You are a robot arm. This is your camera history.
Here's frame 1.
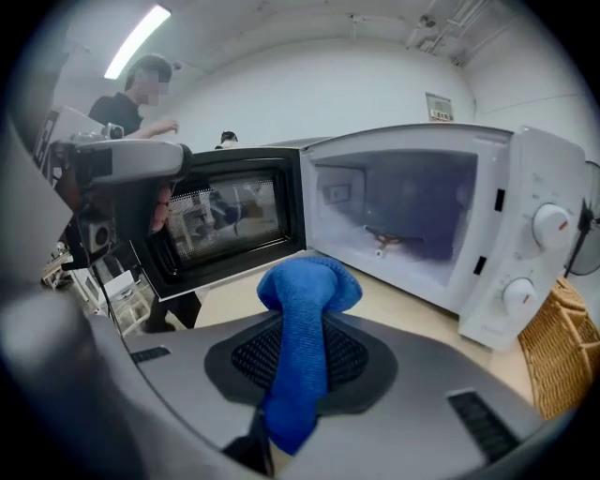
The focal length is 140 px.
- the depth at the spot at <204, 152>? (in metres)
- Estimated at 0.184 meters.
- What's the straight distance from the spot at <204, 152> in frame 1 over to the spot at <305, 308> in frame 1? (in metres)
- They're about 0.268 meters apart.
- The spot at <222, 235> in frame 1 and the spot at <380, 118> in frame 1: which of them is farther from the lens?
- The spot at <380, 118> in frame 1.
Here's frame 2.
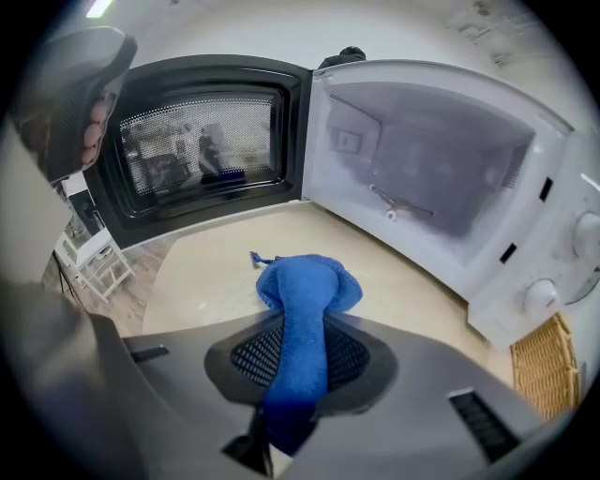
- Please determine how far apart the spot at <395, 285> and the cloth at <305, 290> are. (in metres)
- 0.135 meters
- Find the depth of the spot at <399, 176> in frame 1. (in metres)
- It's about 0.348 meters away.
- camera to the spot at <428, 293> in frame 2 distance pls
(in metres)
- Approximately 0.150 meters.
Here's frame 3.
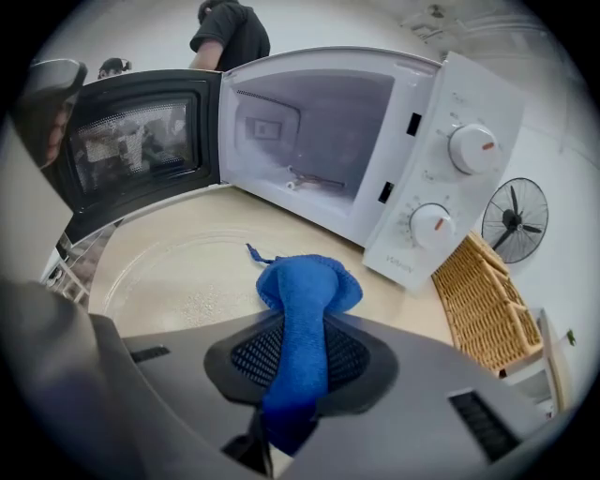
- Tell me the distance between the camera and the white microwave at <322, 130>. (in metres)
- Maybe 0.355 meters.
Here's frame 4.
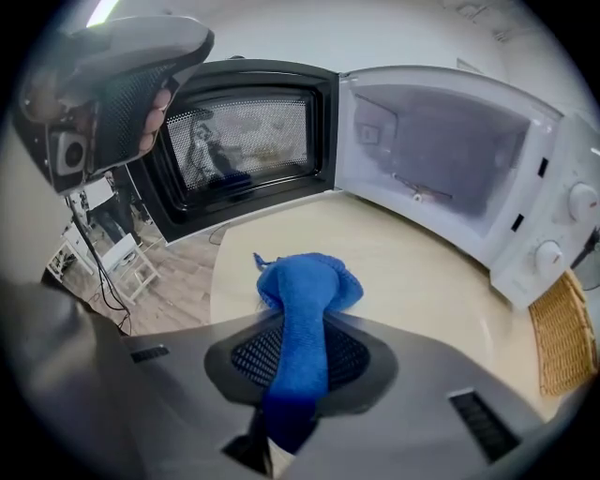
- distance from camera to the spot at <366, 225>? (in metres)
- The depth is 0.234 meters.
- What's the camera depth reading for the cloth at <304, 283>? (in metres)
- Looks like 0.101 meters.
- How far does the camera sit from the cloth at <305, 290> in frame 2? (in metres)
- Roughly 0.098 meters from the viewpoint.
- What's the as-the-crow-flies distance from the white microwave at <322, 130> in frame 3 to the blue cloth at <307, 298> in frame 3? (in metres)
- Close to 0.450 meters.
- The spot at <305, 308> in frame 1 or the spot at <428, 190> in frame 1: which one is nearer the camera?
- The spot at <305, 308> in frame 1 sits closer.
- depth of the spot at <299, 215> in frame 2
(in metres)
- Around 0.273 meters.
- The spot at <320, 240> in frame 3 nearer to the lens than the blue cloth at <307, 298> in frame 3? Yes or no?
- No
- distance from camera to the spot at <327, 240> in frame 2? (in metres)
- Estimated at 0.219 meters.
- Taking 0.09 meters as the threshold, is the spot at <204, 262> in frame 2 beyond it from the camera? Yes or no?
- Yes
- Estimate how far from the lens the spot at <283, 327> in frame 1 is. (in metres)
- The spot at <283, 327> in frame 1 sits about 0.092 meters away.
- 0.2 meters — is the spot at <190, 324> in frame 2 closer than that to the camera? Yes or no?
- Yes
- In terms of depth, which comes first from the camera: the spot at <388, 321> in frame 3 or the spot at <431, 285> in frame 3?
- I'd say the spot at <388, 321> in frame 3.
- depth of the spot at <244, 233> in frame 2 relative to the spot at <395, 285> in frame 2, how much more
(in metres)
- Just about 0.058 meters.
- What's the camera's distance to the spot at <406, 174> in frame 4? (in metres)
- Maybe 0.337 meters.
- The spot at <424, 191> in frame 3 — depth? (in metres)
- I'd say 0.104 meters.
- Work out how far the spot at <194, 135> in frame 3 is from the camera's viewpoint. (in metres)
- Looks like 0.201 meters.
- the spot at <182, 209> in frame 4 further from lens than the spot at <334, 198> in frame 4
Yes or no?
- No
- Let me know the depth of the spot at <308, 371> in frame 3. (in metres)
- Around 0.073 meters.
